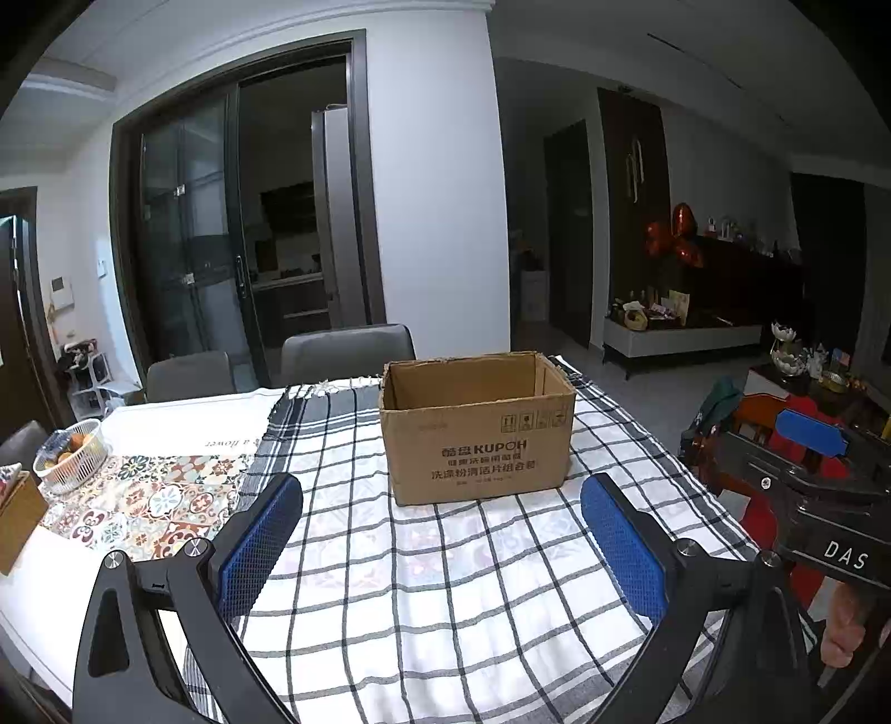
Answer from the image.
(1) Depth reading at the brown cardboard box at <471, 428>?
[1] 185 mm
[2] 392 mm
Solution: [2]
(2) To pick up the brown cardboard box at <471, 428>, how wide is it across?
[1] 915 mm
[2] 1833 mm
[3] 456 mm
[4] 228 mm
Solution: [4]
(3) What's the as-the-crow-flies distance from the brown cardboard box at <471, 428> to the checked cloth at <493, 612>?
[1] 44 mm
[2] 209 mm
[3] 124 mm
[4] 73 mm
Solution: [2]
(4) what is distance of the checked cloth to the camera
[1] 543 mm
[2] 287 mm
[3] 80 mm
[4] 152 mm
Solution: [2]
